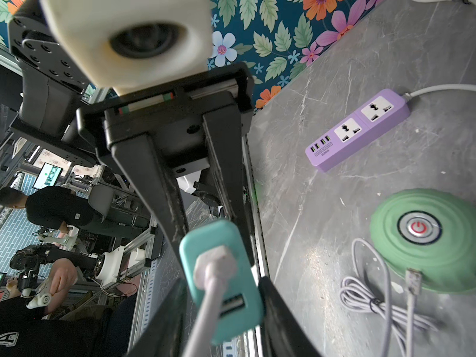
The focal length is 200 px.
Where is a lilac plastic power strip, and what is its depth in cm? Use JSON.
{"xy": [383, 110], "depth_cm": 32.2}
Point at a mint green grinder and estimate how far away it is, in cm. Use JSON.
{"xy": [431, 232], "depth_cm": 17.6}
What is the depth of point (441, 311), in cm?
22.4
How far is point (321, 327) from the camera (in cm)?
30.1
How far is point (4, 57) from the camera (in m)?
0.504
